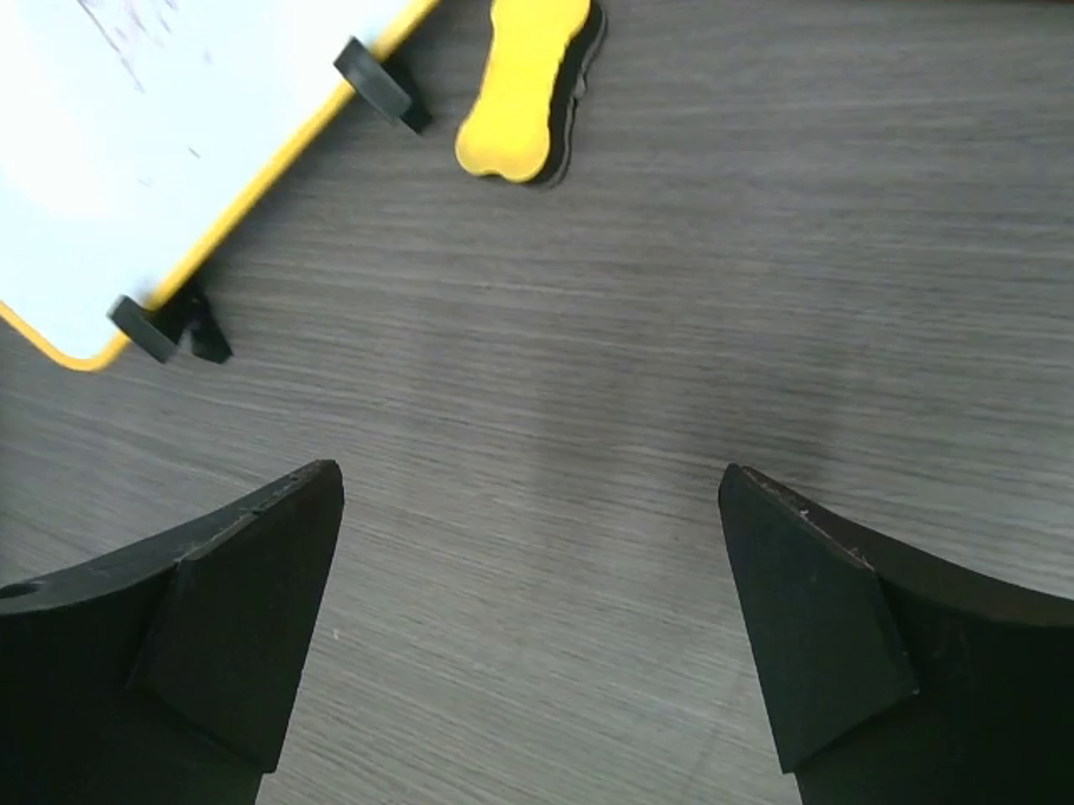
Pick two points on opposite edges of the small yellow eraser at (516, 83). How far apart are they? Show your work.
Physical size ≈ 3.6 cm
Opposite edges: (483, 74), (579, 100)
Size in pixels = √((579 − 483)² + (100 − 74)²) = 99 px
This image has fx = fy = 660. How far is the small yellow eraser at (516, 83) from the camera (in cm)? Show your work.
Depth = focal length × physical size / size in pixels = 660 × 3.6 / 99 = 24.0 cm
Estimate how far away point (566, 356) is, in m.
0.241
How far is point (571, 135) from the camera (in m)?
0.242
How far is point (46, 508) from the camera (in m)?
0.369
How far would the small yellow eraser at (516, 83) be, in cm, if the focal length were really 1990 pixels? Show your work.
Depth = focal length × physical size / size in pixels = 1990 × 3.6 / 99 = 72.4 cm
